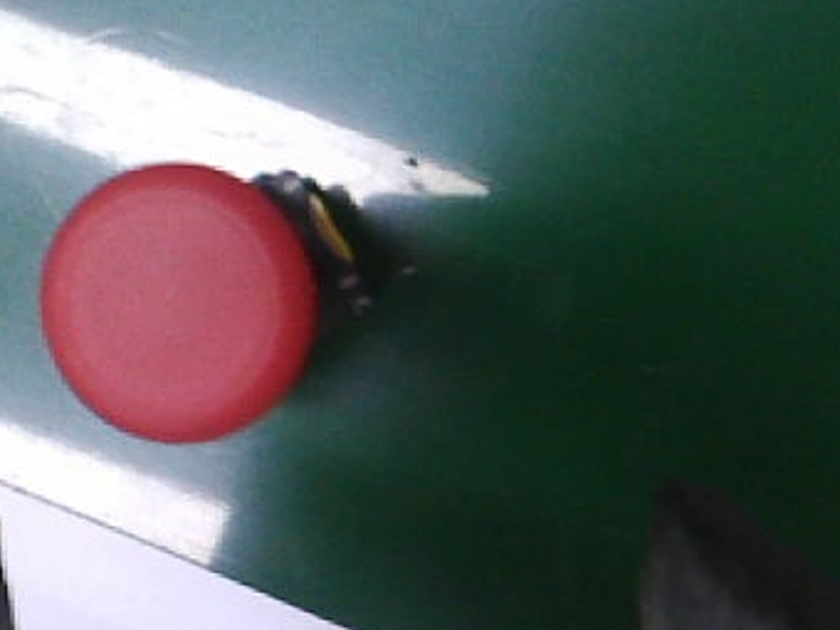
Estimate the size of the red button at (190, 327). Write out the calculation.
Physical span ≈ 3.6 cm
Edge pixels: (116, 179), (240, 427)
Span in the image = √((240 − 116)² + (427 − 179)²) = 277 px
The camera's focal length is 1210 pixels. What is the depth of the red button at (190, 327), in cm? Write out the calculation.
Depth = focal length × physical span ÷ span in the image = 1210 × 3.6 ÷ 277 = 15.7 cm
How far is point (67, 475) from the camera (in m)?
0.243
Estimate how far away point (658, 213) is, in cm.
22.8
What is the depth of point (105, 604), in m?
0.316
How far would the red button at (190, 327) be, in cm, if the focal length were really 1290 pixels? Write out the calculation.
Depth = focal length × physical span ÷ span in the image = 1290 × 3.6 ÷ 277 = 16.8 cm
